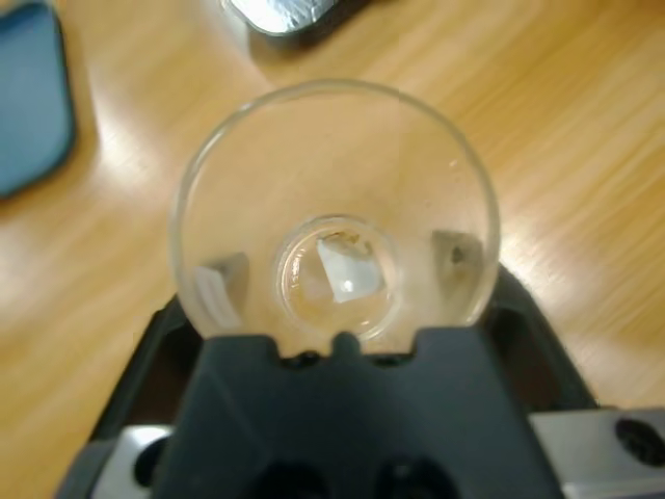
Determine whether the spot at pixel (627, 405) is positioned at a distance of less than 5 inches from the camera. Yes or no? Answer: no
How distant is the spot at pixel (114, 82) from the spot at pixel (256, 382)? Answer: The distance of the spot at pixel (256, 382) from the spot at pixel (114, 82) is about 11.6 inches.
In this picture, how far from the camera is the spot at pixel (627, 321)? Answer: The spot at pixel (627, 321) appears at a camera distance of 7.0 inches.
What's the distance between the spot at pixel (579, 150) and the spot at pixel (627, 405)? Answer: The spot at pixel (579, 150) and the spot at pixel (627, 405) sit about 6.1 inches from each other.
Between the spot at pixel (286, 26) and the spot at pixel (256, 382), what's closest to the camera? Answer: Between the spot at pixel (286, 26) and the spot at pixel (256, 382), the one more in the foreground is the spot at pixel (256, 382).
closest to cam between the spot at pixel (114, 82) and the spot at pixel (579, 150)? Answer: Comparing how far the spot at pixel (114, 82) and the spot at pixel (579, 150) are from the camera, the nearer is the spot at pixel (579, 150).
